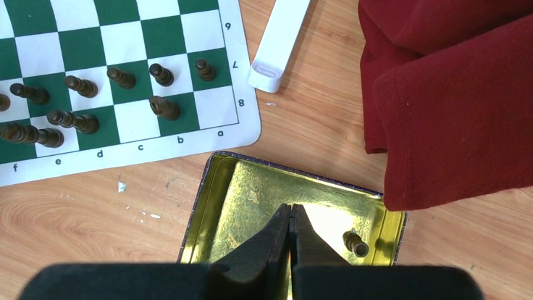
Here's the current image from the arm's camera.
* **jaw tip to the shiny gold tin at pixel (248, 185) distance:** 15.6 centimetres.
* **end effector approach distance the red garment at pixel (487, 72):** 1.8 centimetres.
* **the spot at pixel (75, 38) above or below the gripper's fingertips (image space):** Above.
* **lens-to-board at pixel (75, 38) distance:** 28.4 centimetres.
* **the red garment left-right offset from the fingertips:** Right: 7.2 centimetres.
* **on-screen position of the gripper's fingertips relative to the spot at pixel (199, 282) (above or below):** Above.
